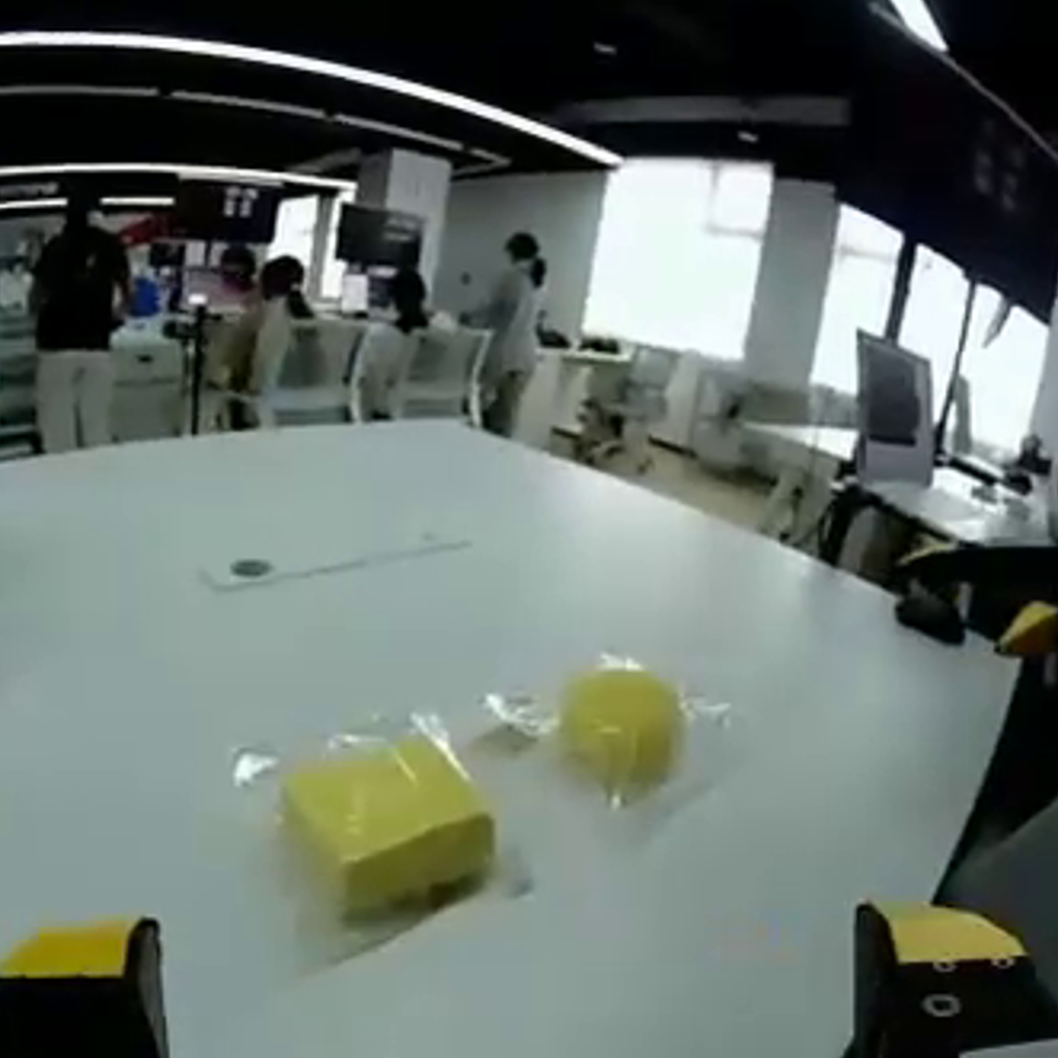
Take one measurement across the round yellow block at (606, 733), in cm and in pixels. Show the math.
Actual size ≈ 7.9 cm
Edges: (560, 733), (682, 733)
Size in the image = 682 - 560 = 122 px
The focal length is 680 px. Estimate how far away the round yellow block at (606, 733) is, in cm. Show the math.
Depth = focal length × actual size / size in the image = 680 × 7.9 / 122 = 44.0 cm
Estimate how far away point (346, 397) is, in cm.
275.2
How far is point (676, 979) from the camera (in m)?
0.28
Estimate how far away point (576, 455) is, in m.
4.94
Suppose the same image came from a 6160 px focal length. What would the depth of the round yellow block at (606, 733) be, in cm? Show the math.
Depth = focal length × actual size / size in the image = 6160 × 7.9 / 122 = 398.9 cm
